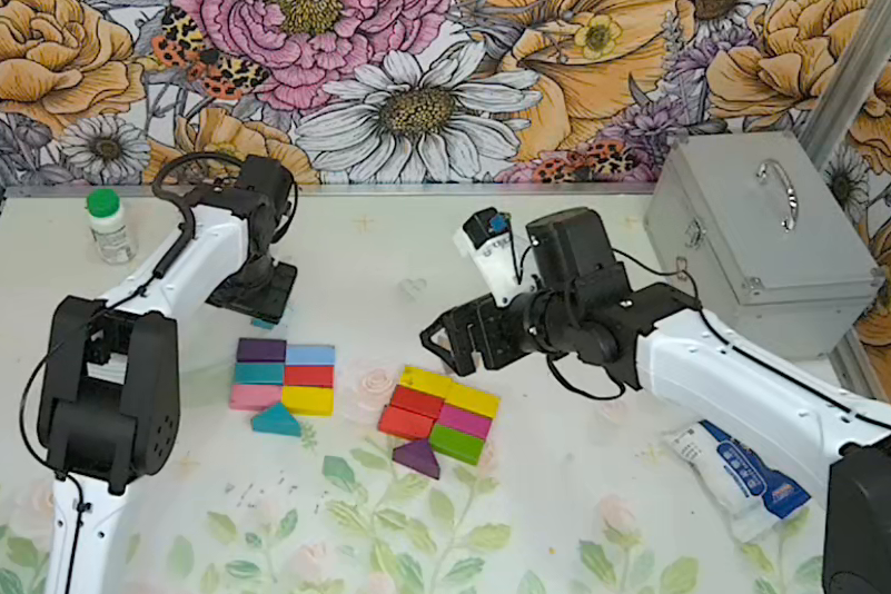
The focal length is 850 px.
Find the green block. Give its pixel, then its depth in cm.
(445, 441), 97.8 cm
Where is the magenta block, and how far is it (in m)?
(456, 417), 0.989 m
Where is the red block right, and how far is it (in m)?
(422, 404), 1.002 m
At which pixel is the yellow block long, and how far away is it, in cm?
(457, 395), 101.9 cm
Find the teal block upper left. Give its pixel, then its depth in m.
(278, 419), 0.980 m
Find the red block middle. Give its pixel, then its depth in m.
(393, 419), 0.985 m
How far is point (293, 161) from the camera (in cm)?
124.7
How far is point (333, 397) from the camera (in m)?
1.015
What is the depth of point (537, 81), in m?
1.137
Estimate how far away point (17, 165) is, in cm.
125.1
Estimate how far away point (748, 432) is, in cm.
56.7
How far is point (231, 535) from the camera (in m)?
0.907
